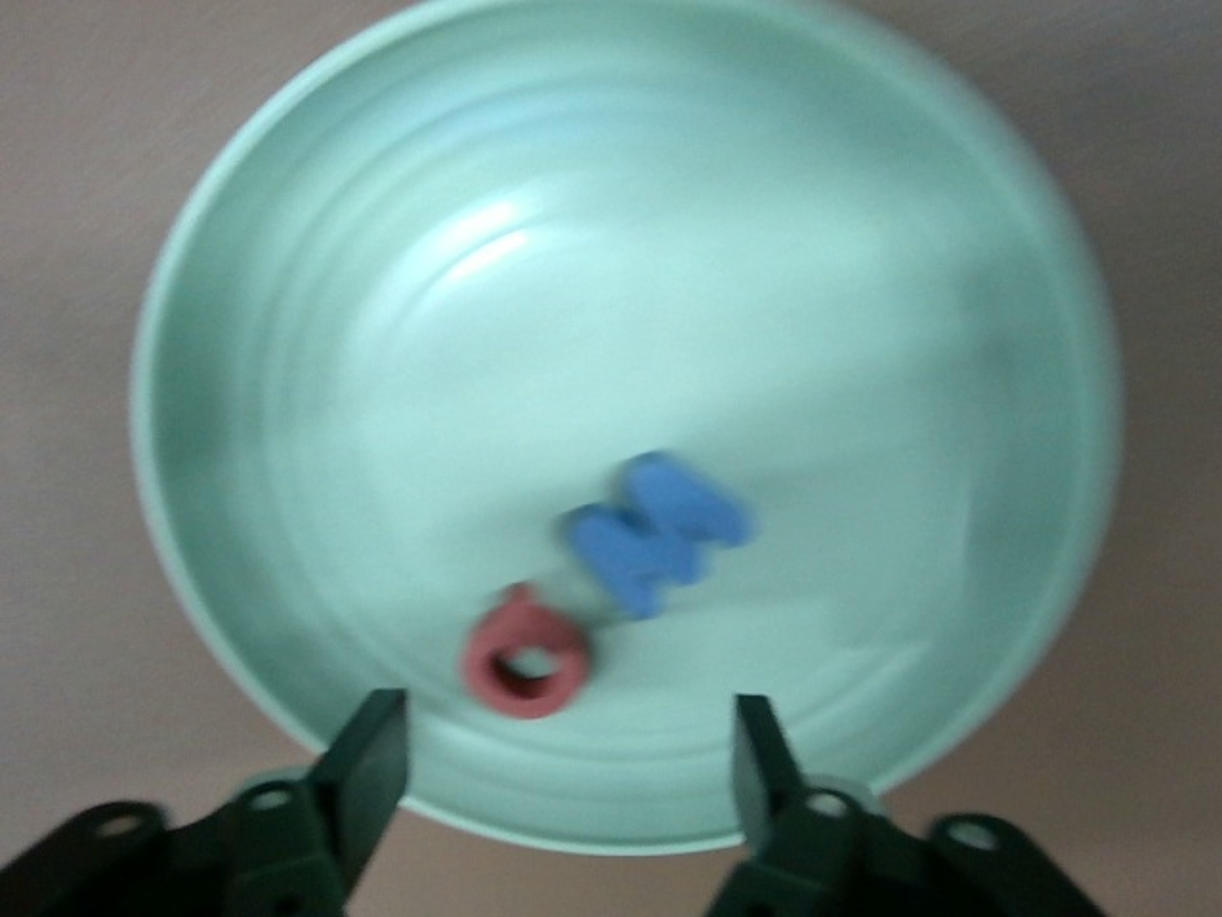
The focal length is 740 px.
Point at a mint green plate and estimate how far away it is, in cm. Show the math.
Location: (531, 243)
Edges: (134, 426), (1116, 426)
Apparent size = 1116 - 134 = 982 px
Real size: about 21.7 cm
Distance from the camera = focal length * real size / apparent size = 740 * 21.7 / 982 = 16.4 cm
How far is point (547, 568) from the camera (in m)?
0.19
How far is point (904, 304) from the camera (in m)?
0.15
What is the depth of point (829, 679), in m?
0.19
